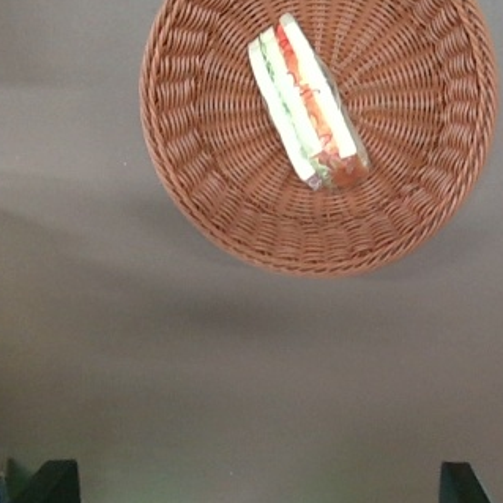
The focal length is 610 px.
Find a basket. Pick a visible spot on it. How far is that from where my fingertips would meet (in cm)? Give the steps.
Where the fingertips would meet: at (264, 470), depth ≈ 16.3 cm
Basket: at (196, 158), depth ≈ 55.5 cm
Ahead = object depth - fingertip depth = 55.5 - 16.3 = 39.2 cm
Right of the fingertips ≈ -9.1 cm
Down from the fingertips ≈ -15.8 cm
Straight-line distance = sqrt(ahead^2 + right^2 + down^2) = sqrt(39.2^2 + (-9.1)^2 + (-15.8)^2) = 43.2 cm
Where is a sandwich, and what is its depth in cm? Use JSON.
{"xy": [308, 103], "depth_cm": 46.1}
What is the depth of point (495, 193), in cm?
57.6
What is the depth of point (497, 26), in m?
0.528
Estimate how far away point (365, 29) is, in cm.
52.0
